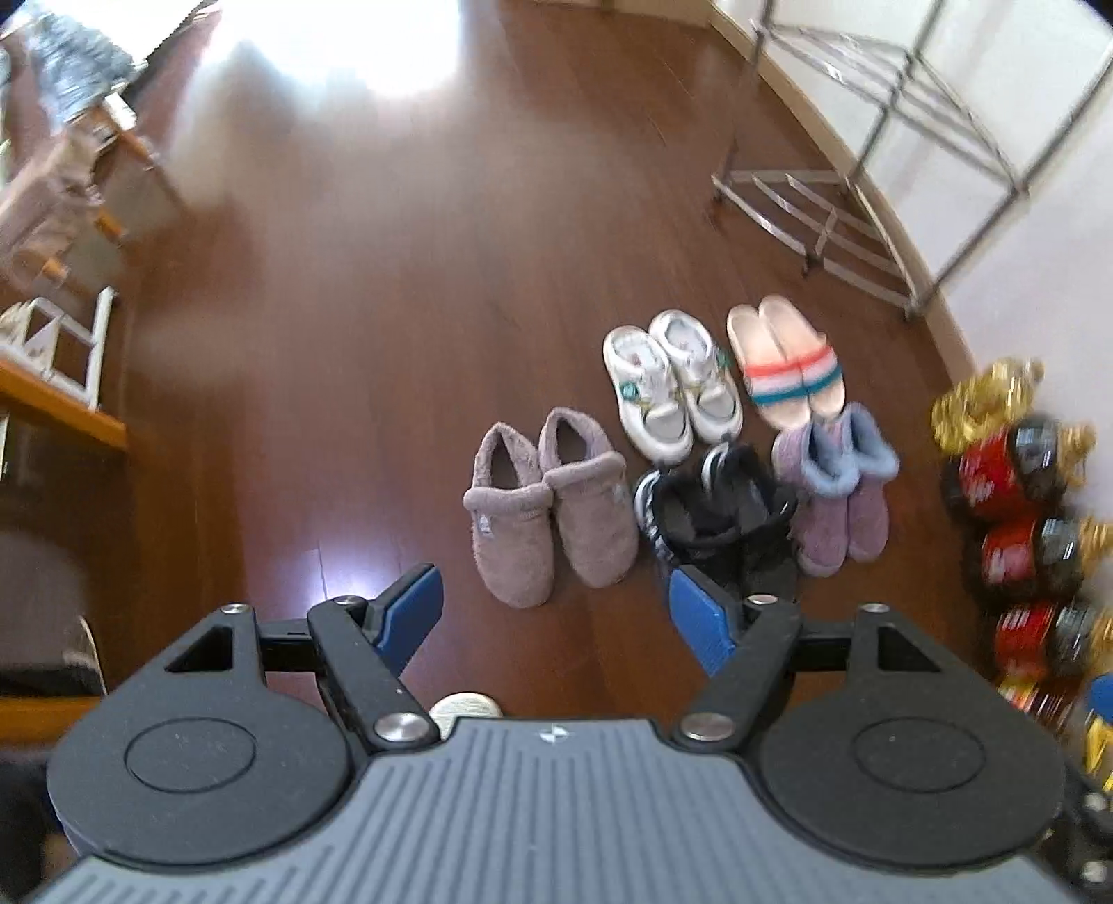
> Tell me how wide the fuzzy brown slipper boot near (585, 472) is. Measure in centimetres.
11 cm, roughly.
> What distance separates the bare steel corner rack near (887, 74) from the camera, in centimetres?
Somewhere near 68 cm.
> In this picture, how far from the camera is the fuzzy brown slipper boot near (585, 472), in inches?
I'd estimate 29 in.
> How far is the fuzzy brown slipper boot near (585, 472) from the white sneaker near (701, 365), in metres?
I'd say 0.26 m.
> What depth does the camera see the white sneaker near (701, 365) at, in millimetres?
804 mm or so.
